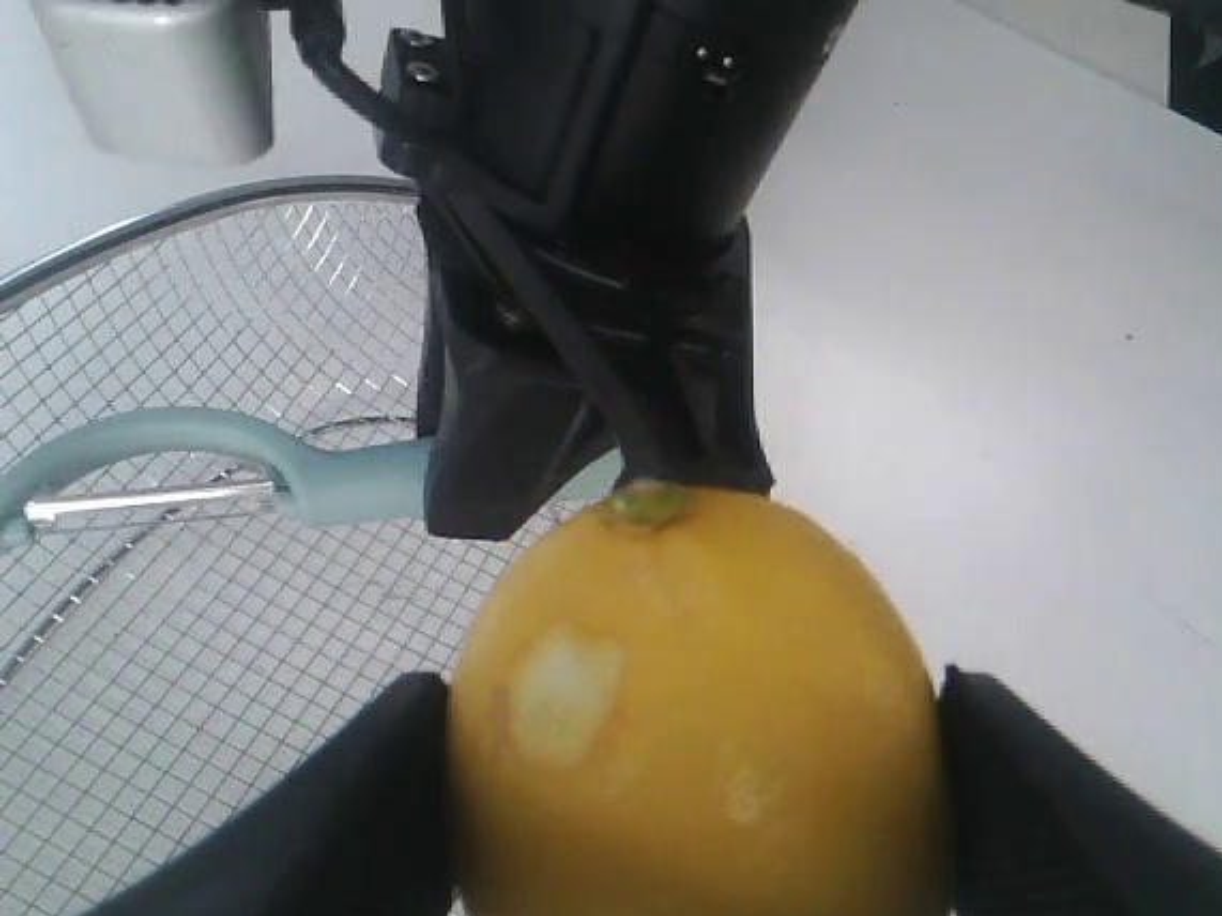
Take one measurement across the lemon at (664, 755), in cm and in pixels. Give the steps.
Actual size ≈ 4.7 cm
Opposite edges: (452, 755), (938, 755)
Apparent size = 938 − 452 = 486 px
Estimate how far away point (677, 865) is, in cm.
8.9
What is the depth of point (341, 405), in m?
0.34
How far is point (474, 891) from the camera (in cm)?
10.3
